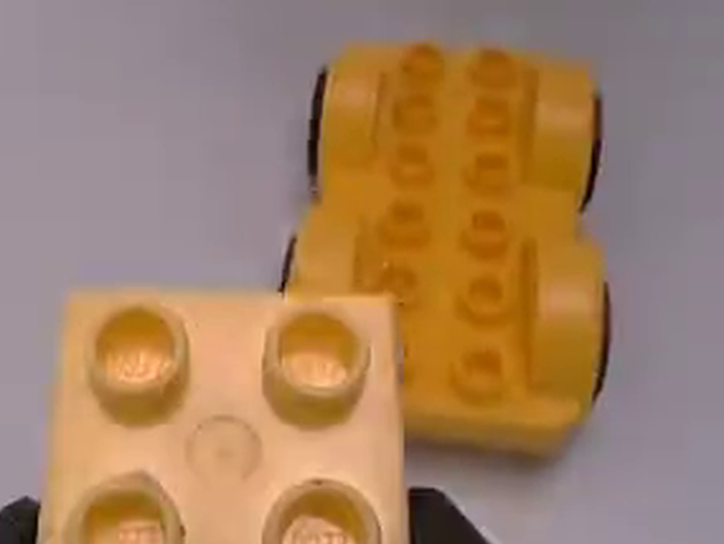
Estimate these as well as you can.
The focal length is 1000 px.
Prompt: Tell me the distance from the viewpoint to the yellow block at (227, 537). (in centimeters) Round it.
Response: I'd say 8 centimeters.

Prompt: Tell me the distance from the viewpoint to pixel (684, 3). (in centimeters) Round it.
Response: I'd say 27 centimeters.

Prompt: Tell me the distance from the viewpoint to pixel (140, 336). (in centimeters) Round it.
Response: I'd say 9 centimeters.

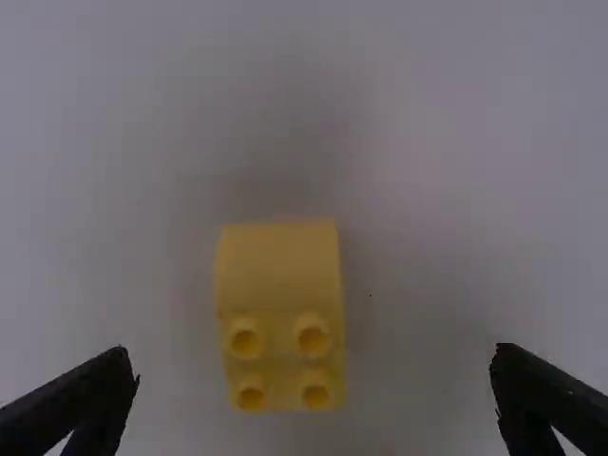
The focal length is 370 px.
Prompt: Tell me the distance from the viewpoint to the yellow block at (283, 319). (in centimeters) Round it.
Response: I'd say 9 centimeters.

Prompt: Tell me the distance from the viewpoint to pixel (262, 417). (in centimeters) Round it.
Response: I'd say 13 centimeters.

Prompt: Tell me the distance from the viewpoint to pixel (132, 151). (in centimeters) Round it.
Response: I'd say 10 centimeters.

